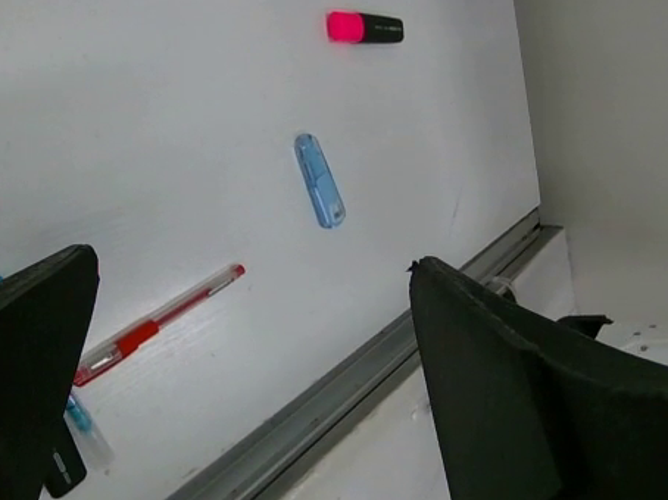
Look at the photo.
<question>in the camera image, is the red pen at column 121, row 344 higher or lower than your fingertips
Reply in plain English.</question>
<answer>In the camera image, the red pen at column 121, row 344 appears lower than the fingertips.</answer>
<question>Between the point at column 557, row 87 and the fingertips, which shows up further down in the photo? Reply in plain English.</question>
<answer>In the photo, the fingertips appear further down.</answer>
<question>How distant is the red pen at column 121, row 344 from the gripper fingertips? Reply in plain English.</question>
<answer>Roughly 254 mm.</answer>
